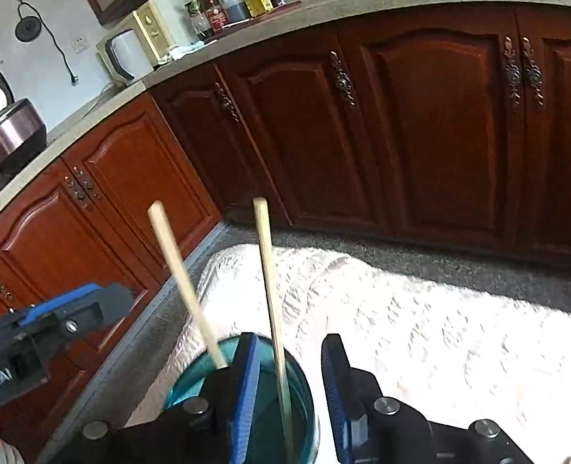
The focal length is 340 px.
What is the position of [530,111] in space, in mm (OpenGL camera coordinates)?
(518, 267, -537)

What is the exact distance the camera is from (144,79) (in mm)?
1097

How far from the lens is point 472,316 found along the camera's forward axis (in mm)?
243

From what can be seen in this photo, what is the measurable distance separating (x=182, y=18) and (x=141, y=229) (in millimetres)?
919

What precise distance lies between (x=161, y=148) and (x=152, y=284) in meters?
0.552

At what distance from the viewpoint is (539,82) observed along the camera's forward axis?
18.95 inches

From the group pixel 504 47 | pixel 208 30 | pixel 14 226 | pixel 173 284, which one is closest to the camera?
pixel 504 47

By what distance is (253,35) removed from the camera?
76.3 cm

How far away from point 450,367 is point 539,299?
78.0cm

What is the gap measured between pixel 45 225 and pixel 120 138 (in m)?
0.414

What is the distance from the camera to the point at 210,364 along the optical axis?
0.218 metres

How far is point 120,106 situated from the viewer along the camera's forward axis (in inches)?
41.90

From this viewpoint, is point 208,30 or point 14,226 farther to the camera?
point 208,30

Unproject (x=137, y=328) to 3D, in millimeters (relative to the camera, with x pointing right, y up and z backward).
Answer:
(-615, -392, -1243)

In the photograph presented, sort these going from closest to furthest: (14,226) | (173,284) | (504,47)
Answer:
(504,47)
(14,226)
(173,284)

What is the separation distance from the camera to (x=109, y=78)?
4.844 ft

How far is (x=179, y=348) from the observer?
38.3cm

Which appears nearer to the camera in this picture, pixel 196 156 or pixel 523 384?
pixel 523 384

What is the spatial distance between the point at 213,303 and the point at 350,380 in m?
0.329

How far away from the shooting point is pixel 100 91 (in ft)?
4.764

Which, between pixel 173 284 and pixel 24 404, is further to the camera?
pixel 173 284

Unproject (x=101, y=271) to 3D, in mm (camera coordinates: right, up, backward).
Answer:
(-680, -137, -1093)

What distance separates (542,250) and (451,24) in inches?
25.46
